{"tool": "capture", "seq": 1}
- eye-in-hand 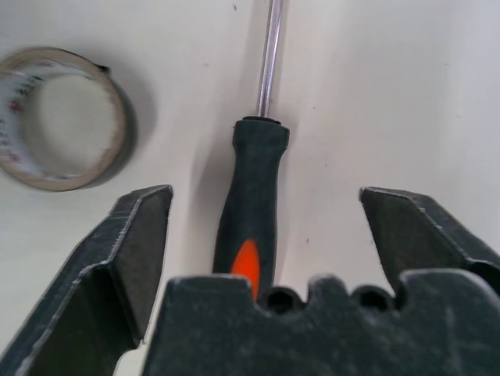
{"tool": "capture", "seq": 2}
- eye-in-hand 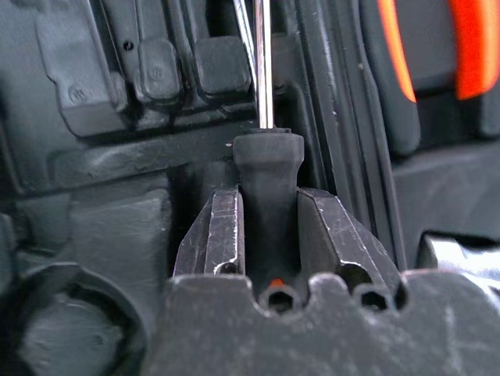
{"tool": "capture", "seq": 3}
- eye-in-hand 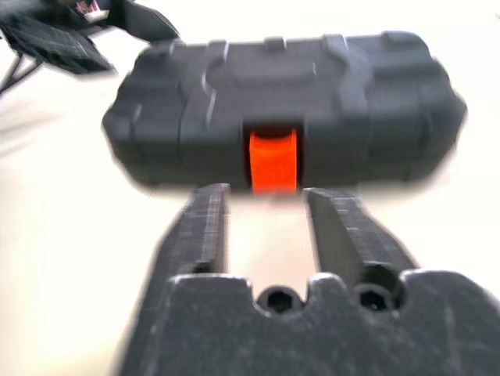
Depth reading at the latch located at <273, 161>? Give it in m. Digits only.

0.166

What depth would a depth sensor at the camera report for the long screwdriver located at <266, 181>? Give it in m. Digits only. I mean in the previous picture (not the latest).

0.087

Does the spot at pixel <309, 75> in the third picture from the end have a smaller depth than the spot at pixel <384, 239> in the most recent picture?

No.

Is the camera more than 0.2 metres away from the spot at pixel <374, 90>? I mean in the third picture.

No.

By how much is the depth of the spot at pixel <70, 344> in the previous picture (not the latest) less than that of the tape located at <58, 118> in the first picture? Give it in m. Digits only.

0.027

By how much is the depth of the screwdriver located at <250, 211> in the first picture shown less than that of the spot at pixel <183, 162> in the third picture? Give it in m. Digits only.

0.061

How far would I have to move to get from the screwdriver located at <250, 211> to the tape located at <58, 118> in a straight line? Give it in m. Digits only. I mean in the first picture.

0.091

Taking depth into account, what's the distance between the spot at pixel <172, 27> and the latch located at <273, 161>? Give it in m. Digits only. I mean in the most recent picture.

0.145

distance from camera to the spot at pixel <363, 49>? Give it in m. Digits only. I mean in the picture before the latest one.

0.105

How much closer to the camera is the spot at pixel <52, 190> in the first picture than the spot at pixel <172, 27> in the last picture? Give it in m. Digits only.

0.117

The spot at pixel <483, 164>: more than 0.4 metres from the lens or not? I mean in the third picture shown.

No.

